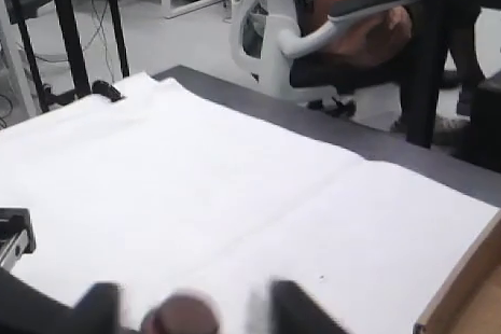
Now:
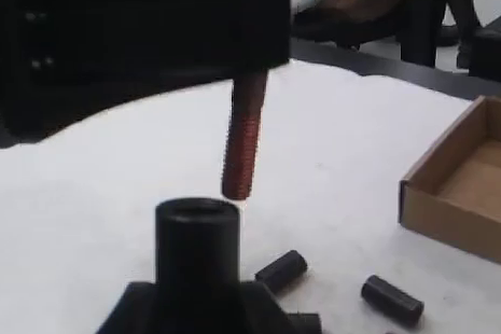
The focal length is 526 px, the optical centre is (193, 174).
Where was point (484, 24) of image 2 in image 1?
[486, 75]
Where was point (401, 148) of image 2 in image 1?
[410, 259]
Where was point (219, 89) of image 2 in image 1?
[214, 166]
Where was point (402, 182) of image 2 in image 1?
[417, 325]
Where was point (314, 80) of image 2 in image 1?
[316, 161]
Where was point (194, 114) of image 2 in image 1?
[186, 195]
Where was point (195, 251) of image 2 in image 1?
moved
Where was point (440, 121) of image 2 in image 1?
[452, 226]
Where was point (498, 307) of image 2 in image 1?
out of view
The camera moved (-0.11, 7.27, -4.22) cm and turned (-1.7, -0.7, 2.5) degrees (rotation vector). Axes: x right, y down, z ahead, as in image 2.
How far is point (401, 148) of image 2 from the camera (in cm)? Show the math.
Match in image 1: (410, 259)
Lens distortion: small
Corrected for the turn = (410, 259) rotated by (1.7, 0.7, -2.5) degrees = (420, 234)
Parallax in y = 234 − 148 = 86 px
Pixels from centre = 234 − 174 = 60 px
Depth = (focal length × move down − pixels from centre × move ahead) ÷ parallax = (526 × 7.27 − 60 × (-4.22)) ÷ 86 = (3824.02 − (-253.2)) ÷ 86 = 4077.22 ÷ 86 = 47.4 cm
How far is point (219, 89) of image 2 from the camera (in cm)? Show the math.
Match in image 1: (214, 166)
Lens distortion: small
Corrected for the turn = (214, 166) rotated by (1.7, 0.7, -2.5) degrees = (220, 149)
Parallax in y = 149 − 89 = 60 px
Pixels from centre = 149 − 174 = -25 px
Depth = (focal length × move down − pixels from centre × move ahead) ÷ parallax = (526 × 7.27 − (-25) × (-4.22)) ÷ 60 = (3824.02 − 105.5) ÷ 60 = 3718.52 ÷ 60 = 62.0 cm
